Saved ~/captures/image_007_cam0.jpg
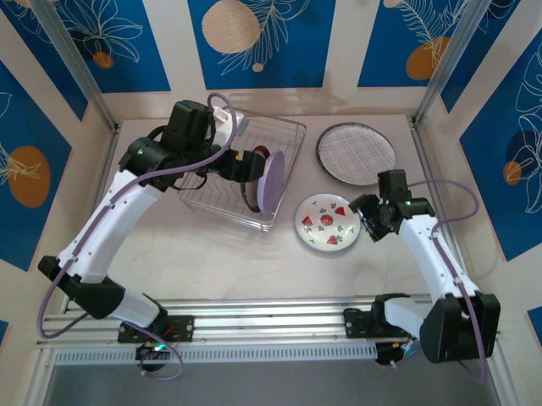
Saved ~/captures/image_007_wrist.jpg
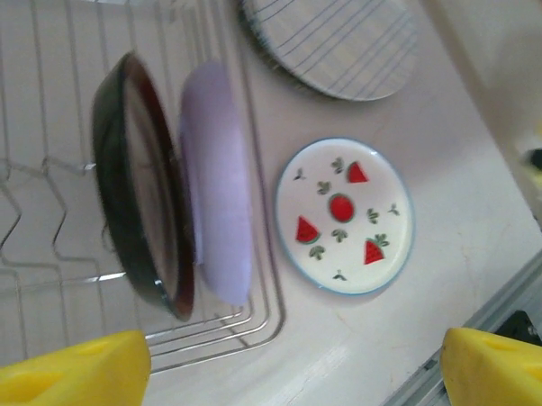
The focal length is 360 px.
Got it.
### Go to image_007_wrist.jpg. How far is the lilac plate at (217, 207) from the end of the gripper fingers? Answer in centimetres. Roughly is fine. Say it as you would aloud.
thirteen centimetres

